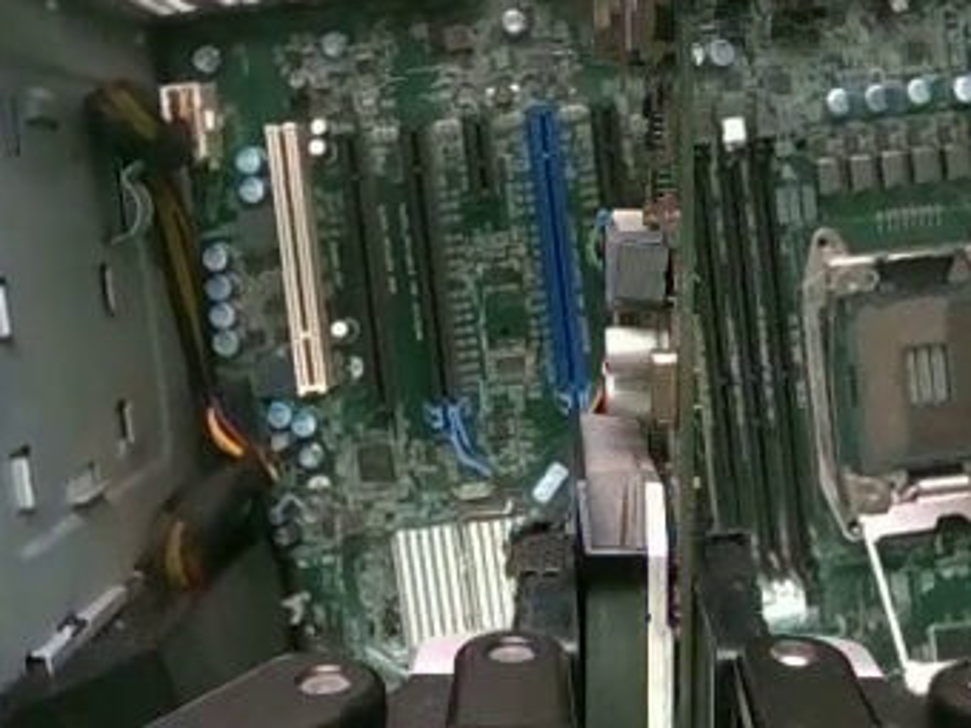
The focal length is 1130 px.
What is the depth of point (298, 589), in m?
0.37
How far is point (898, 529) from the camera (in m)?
0.36
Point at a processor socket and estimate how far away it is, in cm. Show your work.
Position in the image: (915, 412)
Endpoints: (906, 252), (937, 493)
Size in the image = √((937 - 906)² + (493 - 252)²) = 243 px
Real size ≈ 7.9 cm
Depth = focal length × real size / size in the image = 1130 × 7.9 / 243 = 36.7 cm
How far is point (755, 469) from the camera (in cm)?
36.6
